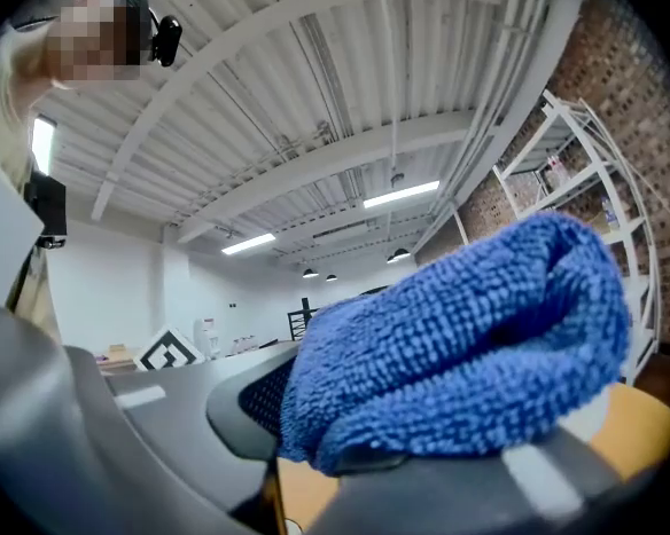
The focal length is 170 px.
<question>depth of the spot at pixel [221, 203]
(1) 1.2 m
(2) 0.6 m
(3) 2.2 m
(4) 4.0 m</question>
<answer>(3)</answer>
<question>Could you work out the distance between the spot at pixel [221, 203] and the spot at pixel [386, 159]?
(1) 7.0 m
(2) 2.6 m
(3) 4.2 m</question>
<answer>(2)</answer>
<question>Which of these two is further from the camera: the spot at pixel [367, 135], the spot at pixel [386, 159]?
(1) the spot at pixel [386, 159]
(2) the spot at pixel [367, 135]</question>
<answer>(1)</answer>
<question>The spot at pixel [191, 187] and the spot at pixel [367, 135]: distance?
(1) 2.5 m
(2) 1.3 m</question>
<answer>(1)</answer>
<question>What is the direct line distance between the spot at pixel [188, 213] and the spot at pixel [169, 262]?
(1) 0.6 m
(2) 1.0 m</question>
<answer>(2)</answer>
